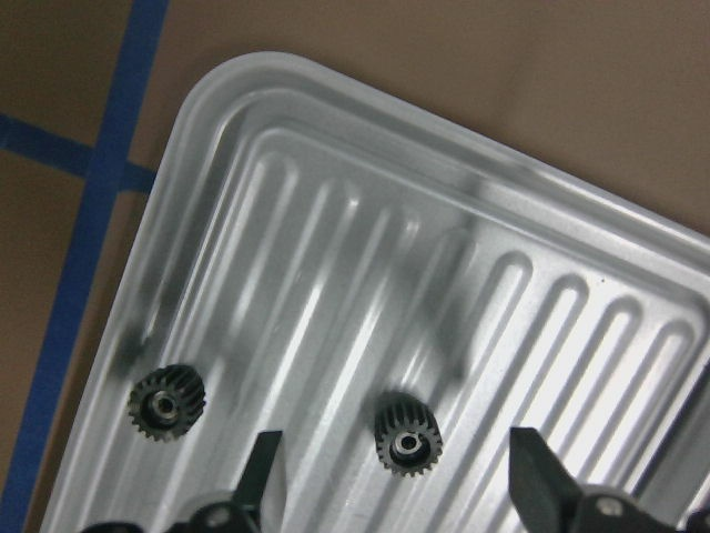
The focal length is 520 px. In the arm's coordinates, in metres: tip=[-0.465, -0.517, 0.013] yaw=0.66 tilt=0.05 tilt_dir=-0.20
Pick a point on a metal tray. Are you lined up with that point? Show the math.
Metal tray: pixel (229, 83)
Going straight down, the gripper lands at: (393, 443)
Gap right in the image ≈ -0.046 m
Gap up in the image ≈ 0.112 m
Image right, in the arm's axes = (cos(yaw), sin(yaw)) = (cos(0.66), sin(0.66)) = (0.790, 0.613)
Image up, in the arm's axes = (-sin(yaw), cos(yaw)) = (-0.613, 0.790)
Move = gap right · image right + gap up · image up = -0.046 · (0.790, 0.613) + 0.112 · (-0.613, 0.790) = (-0.105, 0.060) m
New position = tip + move = (-0.465, -0.517) + (-0.105, 0.060) = (-0.570, -0.457) m
Length of the move = √((-0.105)² + 0.060²) = 0.121 m
Lined up (within 0.02 m)? 0.121 ≥ 0.02, so no
